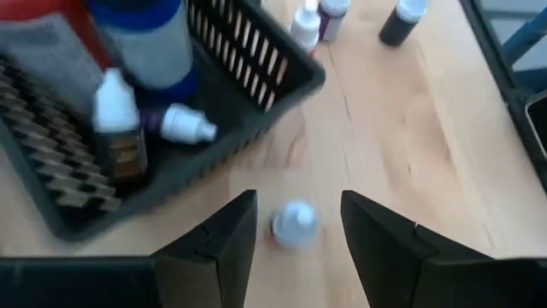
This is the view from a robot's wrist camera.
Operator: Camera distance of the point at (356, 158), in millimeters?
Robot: Roughly 165 mm from the viewpoint.
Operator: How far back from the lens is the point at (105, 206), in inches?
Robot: Roughly 4.7 in from the viewpoint.
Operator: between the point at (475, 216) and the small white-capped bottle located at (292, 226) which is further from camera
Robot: That would be the point at (475, 216).
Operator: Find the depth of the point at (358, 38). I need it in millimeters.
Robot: 202 mm, roughly.
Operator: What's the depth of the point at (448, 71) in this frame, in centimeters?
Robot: Roughly 20.1 cm from the viewpoint.
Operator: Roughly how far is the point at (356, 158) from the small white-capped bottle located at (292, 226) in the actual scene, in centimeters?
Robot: The distance is about 6.4 cm.
